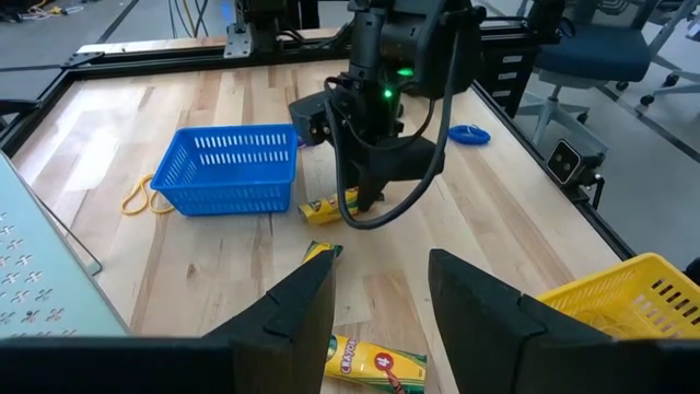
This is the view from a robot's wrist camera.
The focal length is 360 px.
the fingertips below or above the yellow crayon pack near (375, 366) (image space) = above
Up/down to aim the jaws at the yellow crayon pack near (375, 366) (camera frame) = down
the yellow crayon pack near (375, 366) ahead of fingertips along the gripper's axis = 0.116 m
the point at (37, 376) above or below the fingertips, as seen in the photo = below
